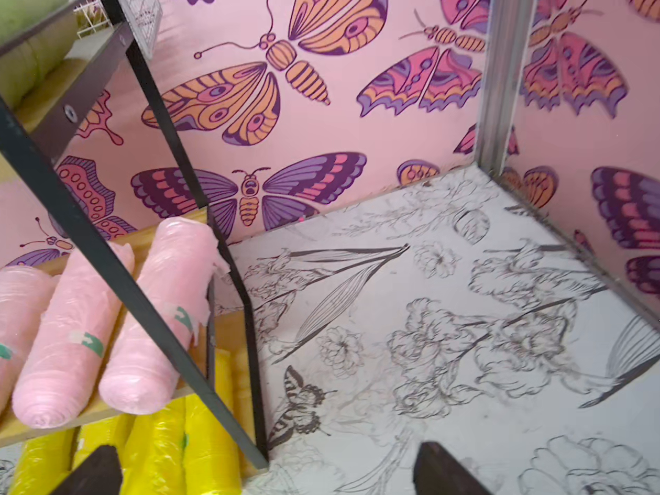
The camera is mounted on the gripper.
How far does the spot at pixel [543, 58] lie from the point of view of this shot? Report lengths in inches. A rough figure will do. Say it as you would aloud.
twenty-one inches
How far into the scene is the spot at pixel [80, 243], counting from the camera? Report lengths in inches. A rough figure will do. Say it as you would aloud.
five inches
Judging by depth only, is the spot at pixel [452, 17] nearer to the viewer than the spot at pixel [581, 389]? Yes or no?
no
